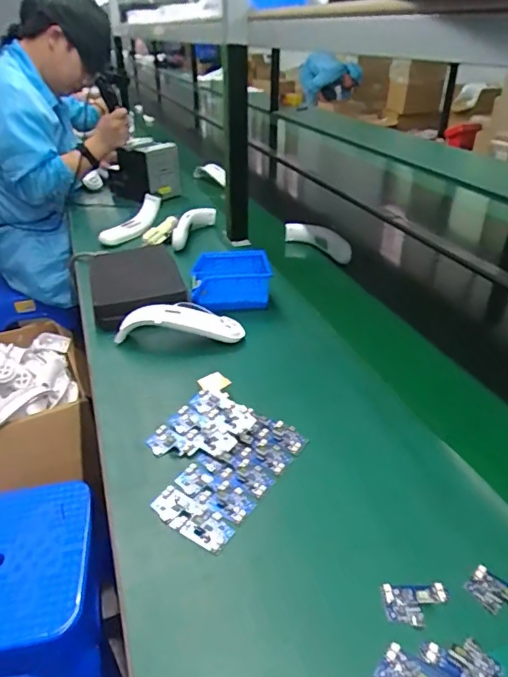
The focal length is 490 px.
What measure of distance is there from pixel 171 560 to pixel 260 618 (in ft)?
0.328

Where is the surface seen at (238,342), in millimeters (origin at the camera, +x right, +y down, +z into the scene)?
(-25, 7, 784)

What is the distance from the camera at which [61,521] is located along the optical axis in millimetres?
845

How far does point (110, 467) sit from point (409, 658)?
1.191 ft

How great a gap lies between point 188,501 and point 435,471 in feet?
0.873

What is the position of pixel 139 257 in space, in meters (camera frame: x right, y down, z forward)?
(-0.248, -0.177, 1.073)

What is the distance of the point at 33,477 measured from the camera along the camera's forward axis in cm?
110.4

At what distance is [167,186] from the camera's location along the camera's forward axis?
140.3 cm

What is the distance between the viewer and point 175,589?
0.441 meters

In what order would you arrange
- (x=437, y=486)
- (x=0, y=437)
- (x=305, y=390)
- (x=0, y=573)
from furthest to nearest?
(x=0, y=437) > (x=0, y=573) > (x=305, y=390) > (x=437, y=486)

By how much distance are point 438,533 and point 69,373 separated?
108.5 centimetres

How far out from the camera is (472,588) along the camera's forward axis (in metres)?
0.437

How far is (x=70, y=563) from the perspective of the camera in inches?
30.49

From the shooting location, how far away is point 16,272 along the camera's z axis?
5.136ft

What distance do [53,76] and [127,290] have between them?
3.063 ft

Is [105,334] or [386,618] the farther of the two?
[105,334]

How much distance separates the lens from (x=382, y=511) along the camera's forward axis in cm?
50.0

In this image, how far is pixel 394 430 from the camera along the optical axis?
0.580 metres

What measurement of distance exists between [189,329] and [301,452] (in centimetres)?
30.1

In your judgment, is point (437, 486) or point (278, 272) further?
point (278, 272)

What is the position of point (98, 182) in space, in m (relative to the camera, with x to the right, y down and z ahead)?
(-0.509, -0.511, 1.613)

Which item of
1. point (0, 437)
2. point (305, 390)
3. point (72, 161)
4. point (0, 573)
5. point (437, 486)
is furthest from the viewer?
point (72, 161)

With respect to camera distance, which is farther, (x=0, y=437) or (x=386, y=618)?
(x=0, y=437)
